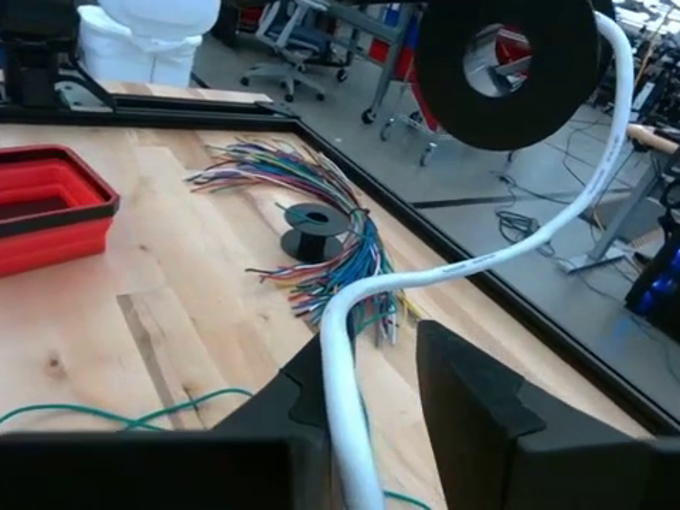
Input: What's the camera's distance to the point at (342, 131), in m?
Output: 3.28 m.
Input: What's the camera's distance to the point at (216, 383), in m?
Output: 0.32 m.
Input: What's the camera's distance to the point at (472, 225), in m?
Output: 2.53 m.
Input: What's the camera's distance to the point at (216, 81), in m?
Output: 3.35 m.
